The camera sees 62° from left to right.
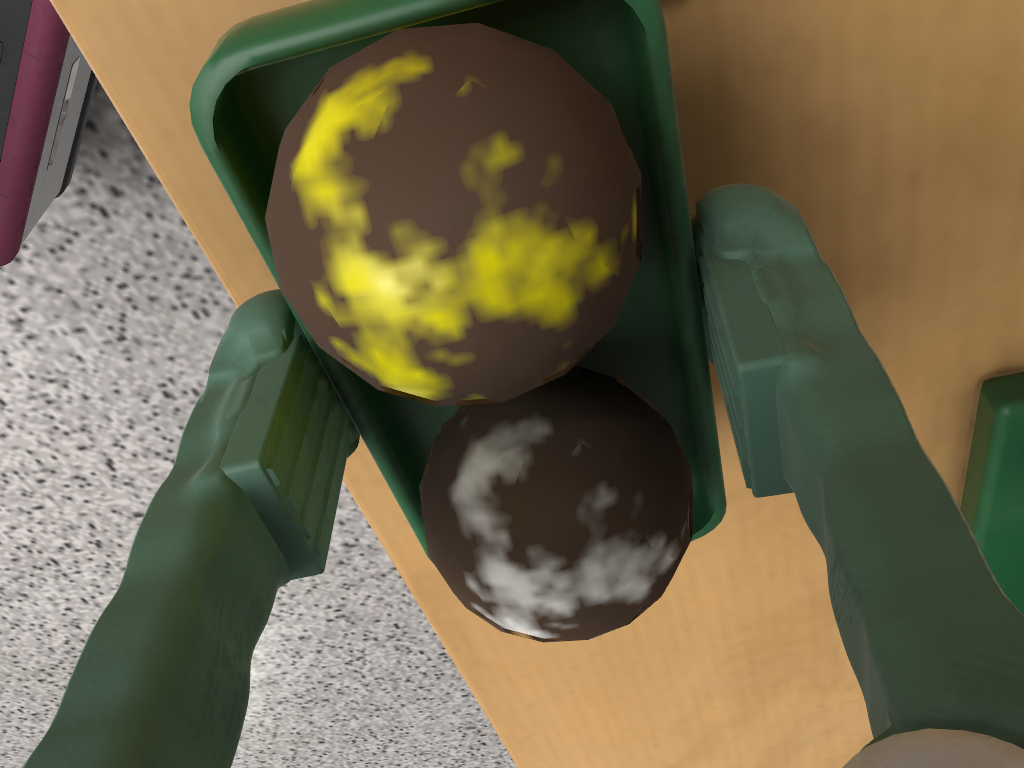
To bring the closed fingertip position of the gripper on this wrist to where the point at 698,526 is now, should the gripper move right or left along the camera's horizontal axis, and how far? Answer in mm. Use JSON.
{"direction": "right", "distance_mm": 35}

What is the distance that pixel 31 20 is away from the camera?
0.767m

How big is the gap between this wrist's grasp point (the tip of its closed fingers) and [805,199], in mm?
64

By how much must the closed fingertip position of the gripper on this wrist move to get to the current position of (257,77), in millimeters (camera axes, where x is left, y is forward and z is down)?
(33, -27, -30)

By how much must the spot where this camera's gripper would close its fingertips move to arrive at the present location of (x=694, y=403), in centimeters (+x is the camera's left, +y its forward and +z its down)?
(-3.0, 0.3, 1.3)

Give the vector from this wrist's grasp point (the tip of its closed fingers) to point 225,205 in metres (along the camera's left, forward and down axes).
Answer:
(0.053, 0.019, -0.023)

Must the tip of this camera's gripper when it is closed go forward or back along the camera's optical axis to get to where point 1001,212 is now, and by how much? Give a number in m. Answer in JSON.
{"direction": "forward", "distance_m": 0.024}

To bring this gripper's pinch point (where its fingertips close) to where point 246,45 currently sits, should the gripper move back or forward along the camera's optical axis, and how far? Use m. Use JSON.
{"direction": "back", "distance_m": 0.039}

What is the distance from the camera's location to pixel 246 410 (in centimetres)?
11.4

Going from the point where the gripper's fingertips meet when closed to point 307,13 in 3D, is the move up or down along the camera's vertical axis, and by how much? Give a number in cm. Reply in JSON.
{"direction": "up", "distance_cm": 3.4}

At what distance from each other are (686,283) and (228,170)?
63 mm

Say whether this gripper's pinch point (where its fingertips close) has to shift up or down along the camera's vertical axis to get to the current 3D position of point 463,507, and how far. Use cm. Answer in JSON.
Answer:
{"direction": "down", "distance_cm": 2.7}

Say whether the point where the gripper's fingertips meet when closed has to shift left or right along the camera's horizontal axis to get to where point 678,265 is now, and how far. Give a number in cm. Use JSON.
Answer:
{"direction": "right", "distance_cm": 2.3}

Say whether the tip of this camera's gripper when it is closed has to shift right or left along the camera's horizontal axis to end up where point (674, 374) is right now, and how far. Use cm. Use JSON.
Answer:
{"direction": "right", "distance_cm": 2.8}

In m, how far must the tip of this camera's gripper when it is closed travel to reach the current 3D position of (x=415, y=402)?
0.026

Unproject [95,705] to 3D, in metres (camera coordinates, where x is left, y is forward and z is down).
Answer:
(0.040, 0.081, 0.031)

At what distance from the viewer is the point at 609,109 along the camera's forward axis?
9.1 centimetres

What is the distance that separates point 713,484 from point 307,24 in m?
0.100

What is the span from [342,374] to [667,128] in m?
0.061

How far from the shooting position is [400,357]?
0.087 m
